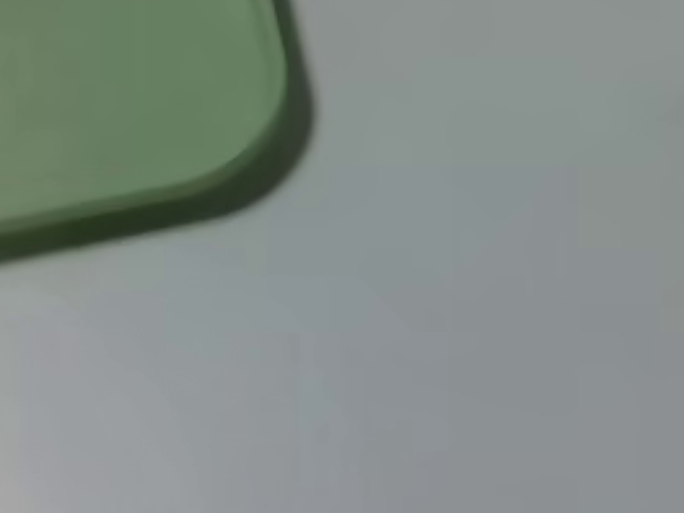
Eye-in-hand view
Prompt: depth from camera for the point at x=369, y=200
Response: Close to 41.0 centimetres.

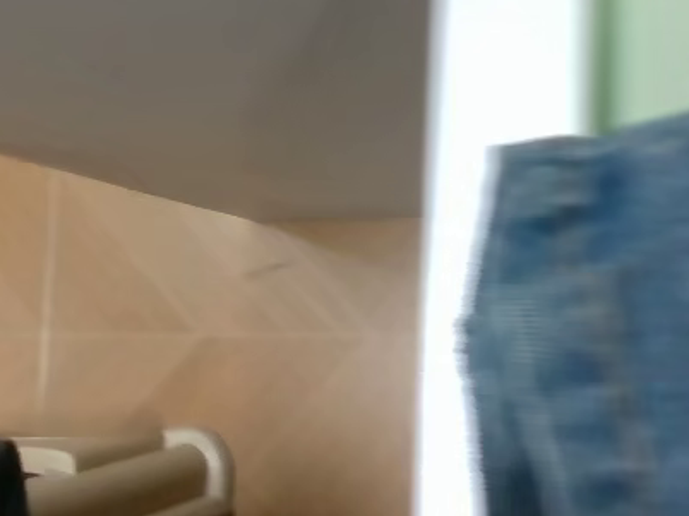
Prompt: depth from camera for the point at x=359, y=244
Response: Close to 108.6 centimetres.

